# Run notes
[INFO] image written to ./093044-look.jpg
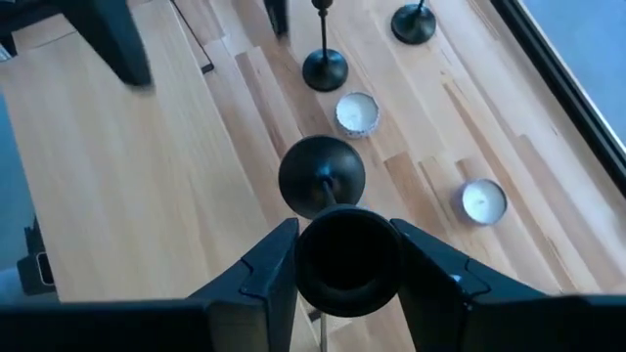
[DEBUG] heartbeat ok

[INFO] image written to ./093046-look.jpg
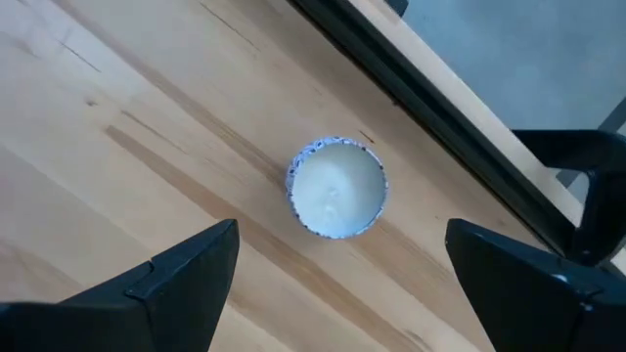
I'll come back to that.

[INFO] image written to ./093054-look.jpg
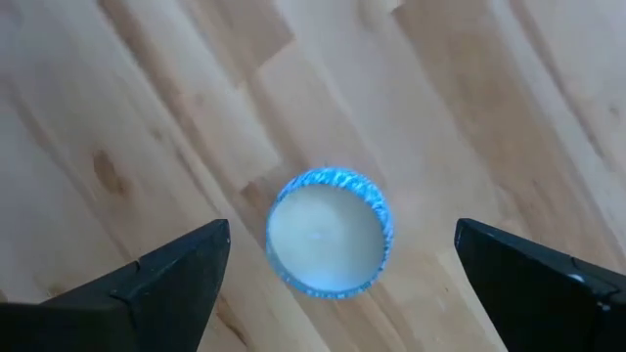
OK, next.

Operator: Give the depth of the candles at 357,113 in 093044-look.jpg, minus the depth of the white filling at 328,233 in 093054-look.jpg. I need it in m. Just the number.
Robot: 0.286
